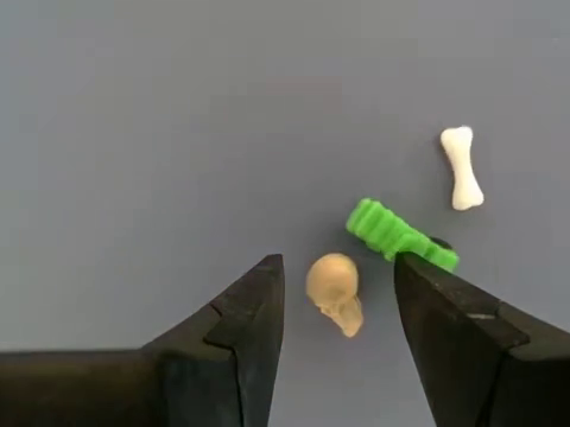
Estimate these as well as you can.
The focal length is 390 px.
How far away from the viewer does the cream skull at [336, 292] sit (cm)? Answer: 11.0 cm
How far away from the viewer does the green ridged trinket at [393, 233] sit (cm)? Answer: 10.8 cm
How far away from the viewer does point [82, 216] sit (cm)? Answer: 11.7 cm
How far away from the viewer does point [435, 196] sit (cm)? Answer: 12.0 cm
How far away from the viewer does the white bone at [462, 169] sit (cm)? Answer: 11.7 cm
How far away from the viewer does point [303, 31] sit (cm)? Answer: 11.4 cm
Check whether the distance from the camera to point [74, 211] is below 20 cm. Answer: yes
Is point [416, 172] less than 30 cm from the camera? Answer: yes
